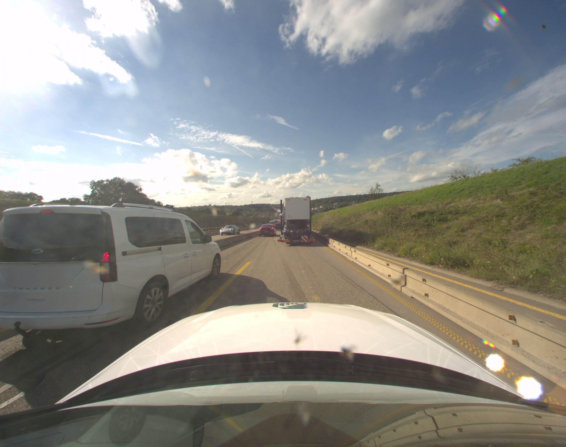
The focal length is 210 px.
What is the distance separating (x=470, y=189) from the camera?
62.3ft

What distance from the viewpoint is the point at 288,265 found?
7.52 meters

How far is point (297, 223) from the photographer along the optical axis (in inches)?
591

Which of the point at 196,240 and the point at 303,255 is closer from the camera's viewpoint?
the point at 196,240

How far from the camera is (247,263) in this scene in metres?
8.05

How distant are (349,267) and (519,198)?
37.1 ft

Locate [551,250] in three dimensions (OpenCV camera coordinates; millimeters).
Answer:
(7957, 824, 6378)

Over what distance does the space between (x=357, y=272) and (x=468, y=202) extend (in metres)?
15.8

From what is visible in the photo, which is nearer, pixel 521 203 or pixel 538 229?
pixel 538 229

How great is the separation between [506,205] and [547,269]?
8.27 meters

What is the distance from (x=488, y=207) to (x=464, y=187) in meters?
8.23

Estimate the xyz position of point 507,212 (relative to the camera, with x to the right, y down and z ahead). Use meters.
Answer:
(10.87, -0.49, 10.42)

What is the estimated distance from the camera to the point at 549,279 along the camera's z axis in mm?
4254

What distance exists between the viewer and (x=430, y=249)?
7.83m

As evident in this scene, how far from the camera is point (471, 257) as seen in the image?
247 inches

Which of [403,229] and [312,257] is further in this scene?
[403,229]

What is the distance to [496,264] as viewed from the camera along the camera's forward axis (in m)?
5.42

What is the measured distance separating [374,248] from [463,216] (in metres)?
7.59

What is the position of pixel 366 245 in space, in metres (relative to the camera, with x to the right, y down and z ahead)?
(4.70, 1.34, 12.50)

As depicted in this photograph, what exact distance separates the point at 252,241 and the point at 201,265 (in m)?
13.5

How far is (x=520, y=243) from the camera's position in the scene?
8031mm

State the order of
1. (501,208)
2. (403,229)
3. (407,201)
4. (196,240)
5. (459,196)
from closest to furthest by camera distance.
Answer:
(196,240) → (501,208) → (403,229) → (459,196) → (407,201)

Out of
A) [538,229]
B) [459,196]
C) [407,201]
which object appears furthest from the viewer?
[407,201]
